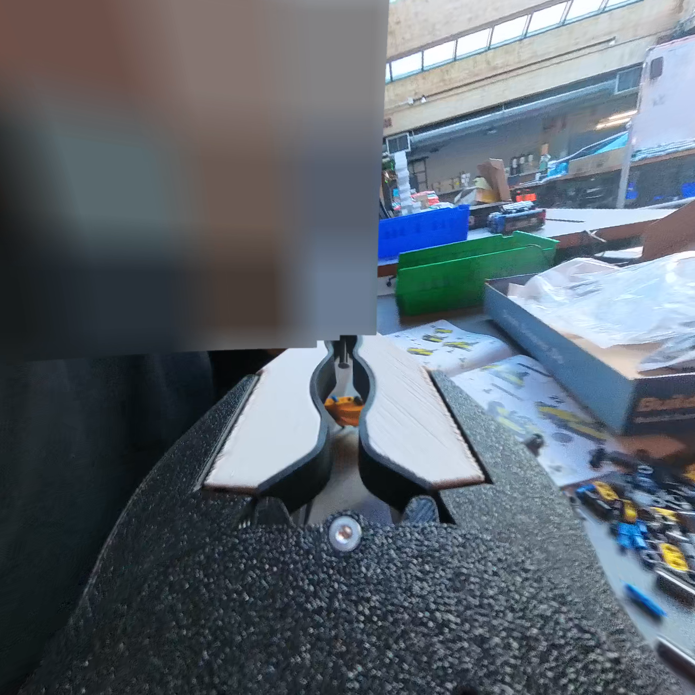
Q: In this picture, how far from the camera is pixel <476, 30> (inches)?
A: 161.7in
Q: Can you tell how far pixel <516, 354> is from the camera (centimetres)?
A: 40.5cm
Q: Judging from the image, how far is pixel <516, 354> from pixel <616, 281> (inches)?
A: 5.2in
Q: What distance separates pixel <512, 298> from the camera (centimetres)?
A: 42.9cm
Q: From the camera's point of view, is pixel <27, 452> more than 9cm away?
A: Yep
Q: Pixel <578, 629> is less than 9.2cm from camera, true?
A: Yep
